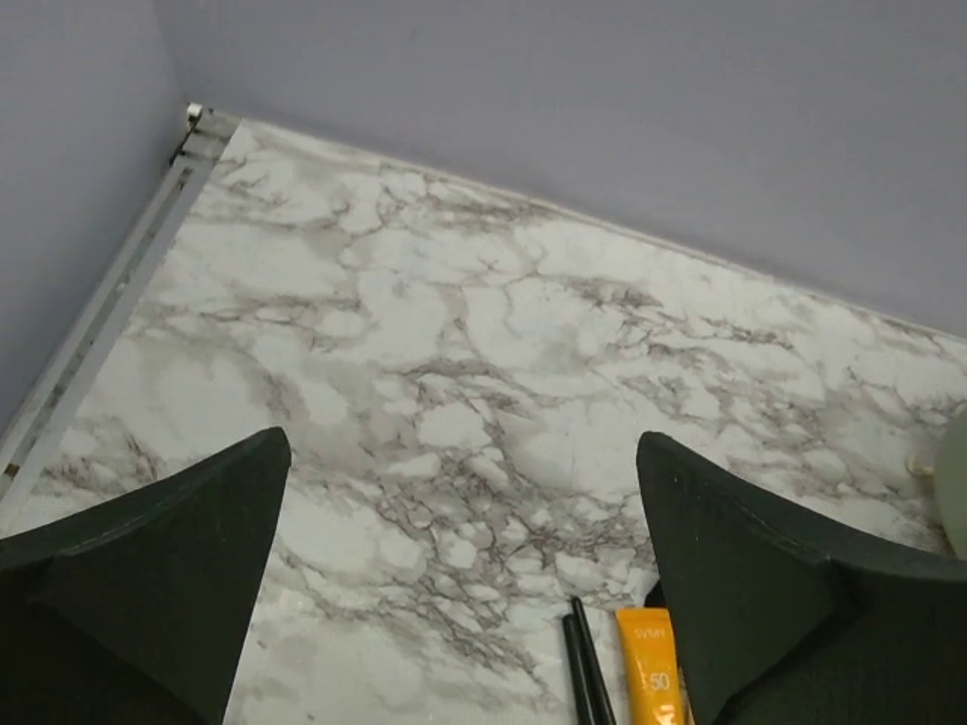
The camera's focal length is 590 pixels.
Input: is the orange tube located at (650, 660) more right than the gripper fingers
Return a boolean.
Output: true
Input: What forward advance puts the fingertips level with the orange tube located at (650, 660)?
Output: ~27mm
